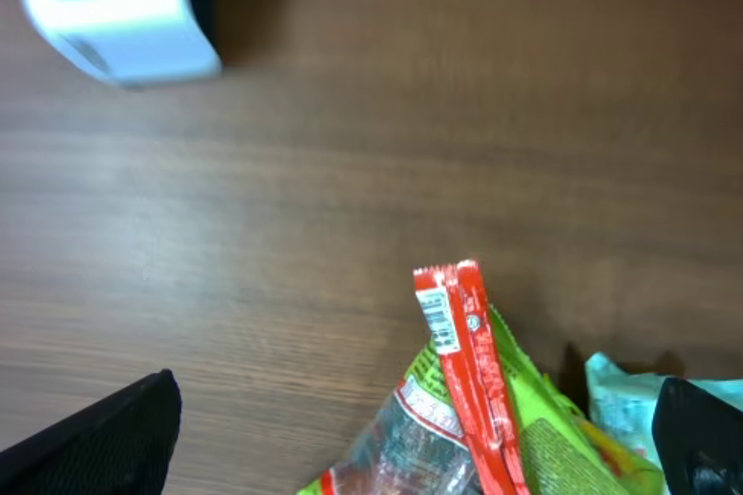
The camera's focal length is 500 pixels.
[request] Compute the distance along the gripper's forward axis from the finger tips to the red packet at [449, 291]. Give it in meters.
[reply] 0.137
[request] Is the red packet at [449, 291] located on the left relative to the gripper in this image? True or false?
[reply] False.
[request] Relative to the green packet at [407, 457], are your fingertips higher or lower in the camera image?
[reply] Higher.
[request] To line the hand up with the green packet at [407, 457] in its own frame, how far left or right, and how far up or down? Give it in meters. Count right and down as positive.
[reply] (-0.006, 0.148)
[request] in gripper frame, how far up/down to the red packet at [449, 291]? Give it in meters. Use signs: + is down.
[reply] 0.063
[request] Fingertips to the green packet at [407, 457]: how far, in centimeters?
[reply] 18.4
